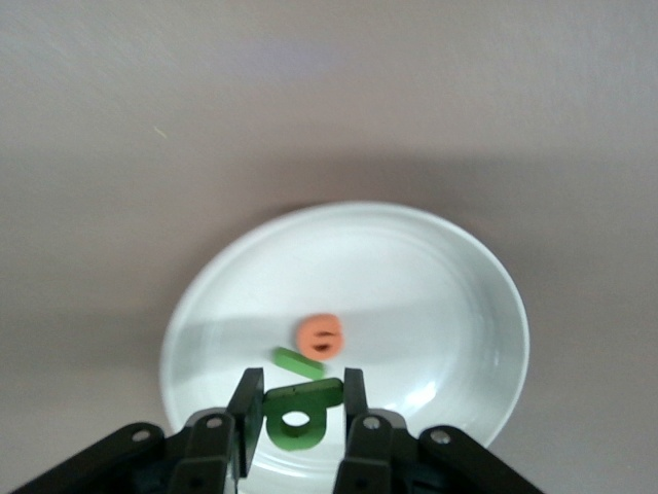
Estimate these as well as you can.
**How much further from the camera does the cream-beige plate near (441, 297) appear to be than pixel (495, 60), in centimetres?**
3.1 centimeters

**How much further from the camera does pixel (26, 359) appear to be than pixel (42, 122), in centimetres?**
3.8 centimeters

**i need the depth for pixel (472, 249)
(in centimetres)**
19.9 centimeters

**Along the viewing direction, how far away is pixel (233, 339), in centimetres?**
22.0 centimeters

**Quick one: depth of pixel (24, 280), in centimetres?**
20.6 centimeters

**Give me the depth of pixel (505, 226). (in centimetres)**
22.3 centimeters

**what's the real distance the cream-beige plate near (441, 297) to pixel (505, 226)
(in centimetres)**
5.4 centimeters

